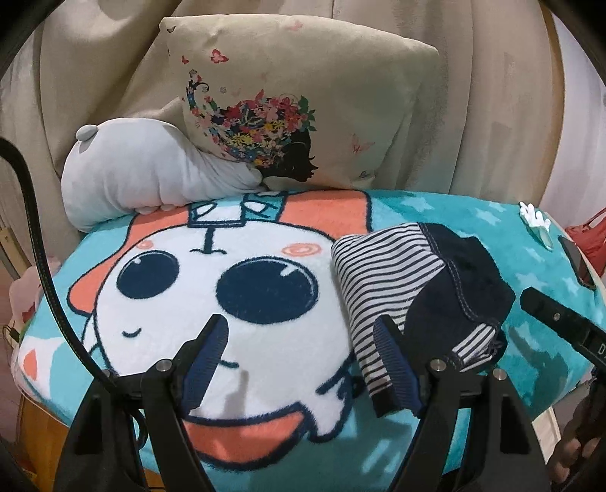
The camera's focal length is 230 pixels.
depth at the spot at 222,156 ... 0.330 metres
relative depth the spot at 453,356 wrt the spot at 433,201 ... -0.235 metres
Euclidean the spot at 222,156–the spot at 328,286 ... 0.262 metres
